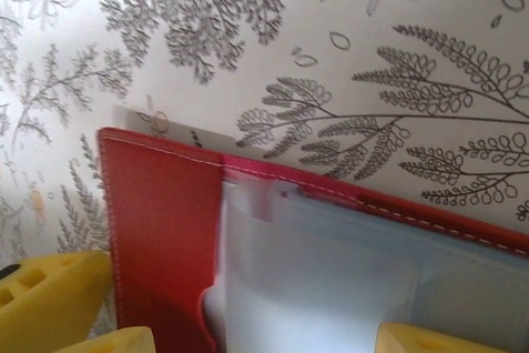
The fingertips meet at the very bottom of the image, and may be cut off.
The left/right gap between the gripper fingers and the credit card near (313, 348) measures 12 millimetres right.
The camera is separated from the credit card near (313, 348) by 108 millimetres.
